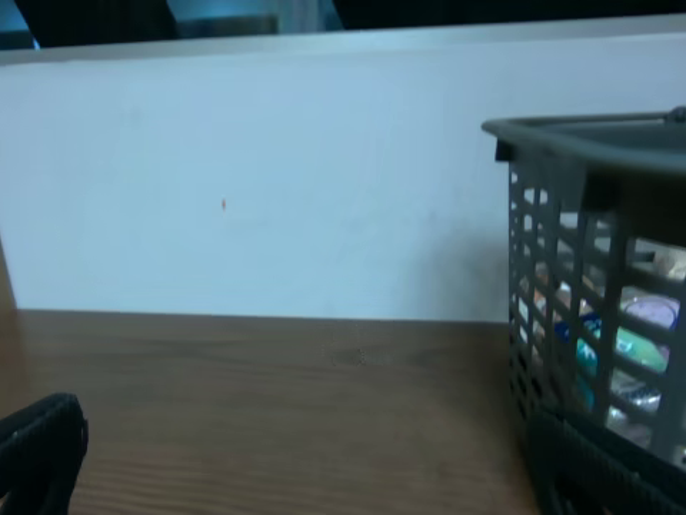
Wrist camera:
the white wall at (246, 186) observed depth - 61.5 cm
lens-to-pixel (305, 26) distance - 57.1 cm
distance from camera to pixel (326, 479) - 38.5 cm
nearest pick (pixel (632, 200), pixel (159, 354)) - pixel (632, 200)
